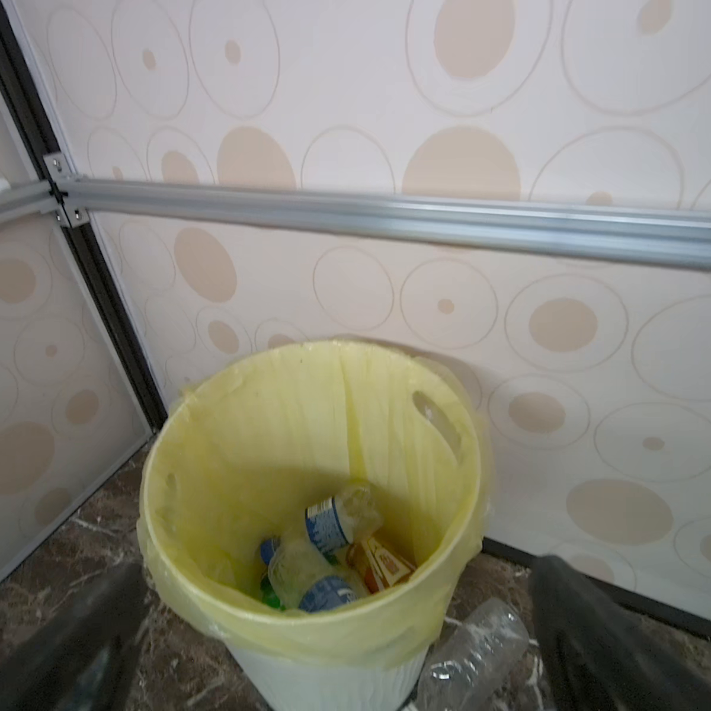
Do you know how far the fingertips are from the blue label seen at 324,529? Give it in cm.
41.1 cm.

How much does the wrist need to advance for the fingertips to be even with the bottle seen at 466,670? Give it in cm.
16.3 cm.

With 60 cm more along my pointing direction, would I still be short of the yellow bag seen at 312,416? (Y/N)
N.

In the wrist-mounted camera's picture, how far above or below the tool's aim does the bottle seen at 466,670 appear? Give it in cm.
Down: 36.8 cm.

